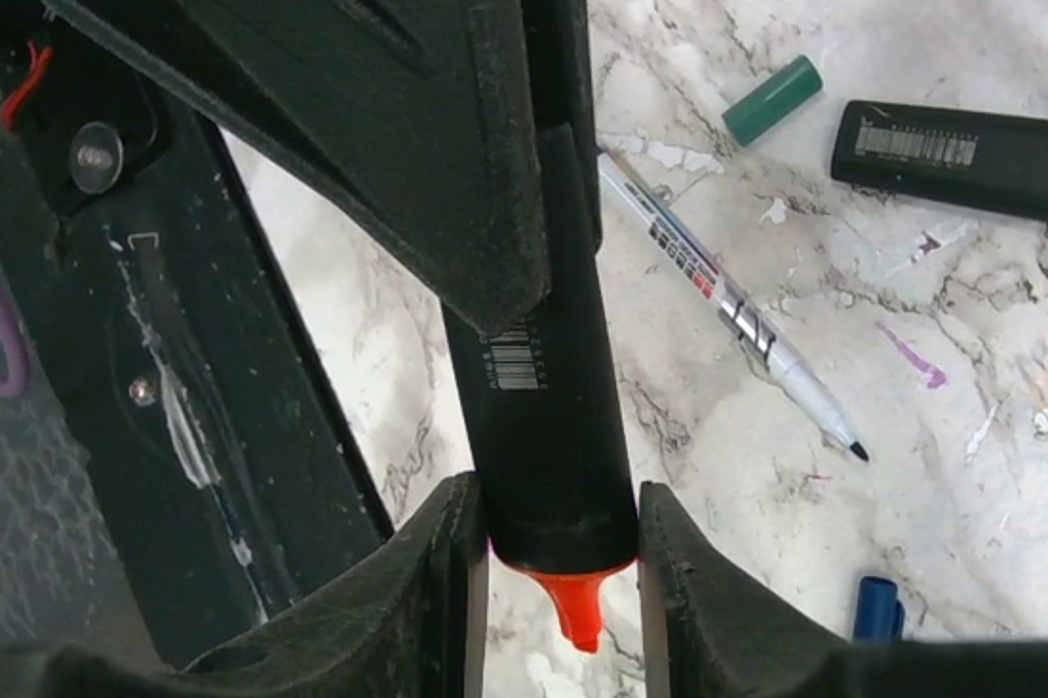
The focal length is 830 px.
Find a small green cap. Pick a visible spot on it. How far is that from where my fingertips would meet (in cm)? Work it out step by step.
Where the fingertips would meet: pixel (565, 496), depth ≈ 14.9 cm
Small green cap: pixel (775, 99), depth ≈ 25.2 cm
Ahead = object depth - fingertip depth = 25.2 - 14.9 = 10.3 cm
Right of the fingertips ≈ 6.1 cm
Down from the fingertips ≈ -10.8 cm
Total distance = √(ahead² + right² + down²) = √(10.3² + 6.1² + (-10.8)²) = 16.1 cm
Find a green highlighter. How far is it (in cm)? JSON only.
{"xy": [1001, 162], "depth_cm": 22.5}
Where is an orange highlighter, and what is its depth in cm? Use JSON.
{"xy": [554, 388], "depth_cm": 12.5}
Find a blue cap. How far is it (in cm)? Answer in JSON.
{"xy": [875, 607], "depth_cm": 24.5}
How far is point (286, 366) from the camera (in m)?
0.325
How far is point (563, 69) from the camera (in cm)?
11.2
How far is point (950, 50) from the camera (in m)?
0.242
